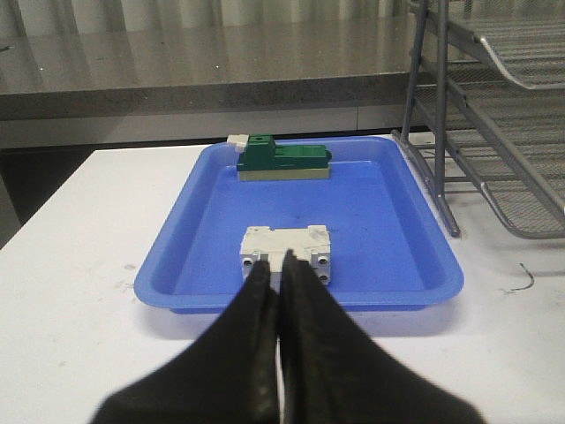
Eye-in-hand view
The blue plastic tray at (425, 274) — depth (cm)? Round it. approximately 37 cm
Compute the depth difference, the green block at (283, 162) minus point (154, 352). I need it in cm. Round it. approximately 22 cm
Find the depth of point (229, 288). I need it in cm. Round it. approximately 38 cm
Tell me the distance from the viewpoint to point (305, 142). I need it in cm. Round it. approximately 59 cm
Tell me the distance from the viewpoint to point (53, 140). I need it in cm. Round it. approximately 69 cm
Quick one: point (301, 237) or point (252, 104), which is farther out from the camera? point (252, 104)
How far off is point (321, 140) from whoever took this picture (cm)? Round it. approximately 59 cm
What's the spatial distance between point (53, 140) and the blue plastic tray at (425, 274) (cm)? Round it. approximately 60 cm
